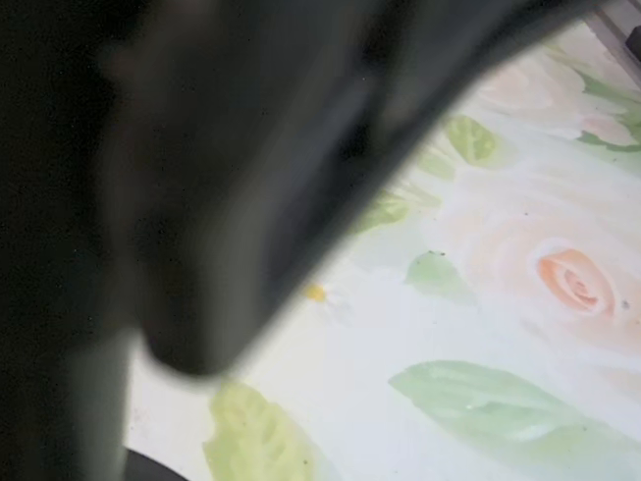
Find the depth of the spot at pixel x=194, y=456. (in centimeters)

~17.9 cm

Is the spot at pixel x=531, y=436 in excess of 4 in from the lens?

yep

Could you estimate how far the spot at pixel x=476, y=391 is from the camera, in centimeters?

~23.1 cm

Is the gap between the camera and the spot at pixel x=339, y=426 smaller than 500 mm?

yep

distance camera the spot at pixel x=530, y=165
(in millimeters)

~341 mm

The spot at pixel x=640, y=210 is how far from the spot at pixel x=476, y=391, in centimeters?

~14.1 cm

